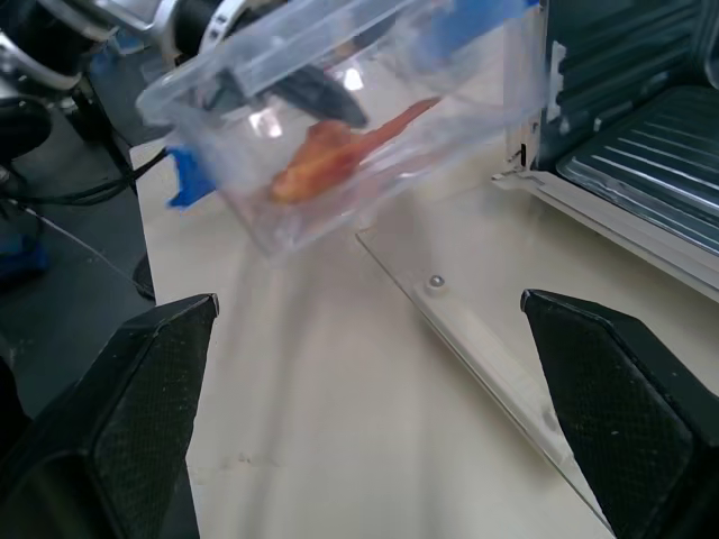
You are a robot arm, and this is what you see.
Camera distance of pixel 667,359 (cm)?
~6.5 cm

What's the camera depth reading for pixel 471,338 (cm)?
~23.9 cm

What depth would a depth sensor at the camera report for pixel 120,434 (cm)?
~6.1 cm

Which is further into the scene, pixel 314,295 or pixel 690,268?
pixel 314,295

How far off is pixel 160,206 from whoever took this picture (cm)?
~48.2 cm

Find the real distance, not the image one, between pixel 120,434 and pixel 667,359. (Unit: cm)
~7.9 cm

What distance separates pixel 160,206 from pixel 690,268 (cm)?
~46.6 cm

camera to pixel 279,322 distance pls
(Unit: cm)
~31.7 cm

